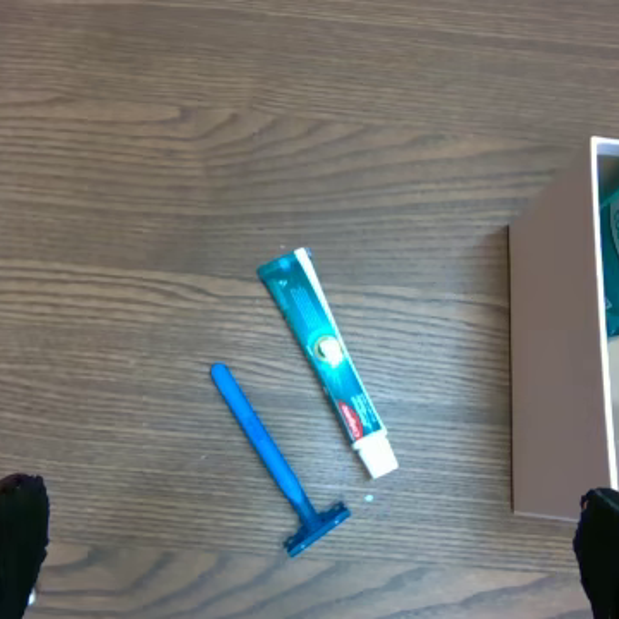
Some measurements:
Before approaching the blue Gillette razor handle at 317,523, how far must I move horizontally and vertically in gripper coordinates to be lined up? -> Right: 0.5 centimetres and down: 16.2 centimetres
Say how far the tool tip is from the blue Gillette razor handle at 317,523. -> Approximately 21.9 centimetres
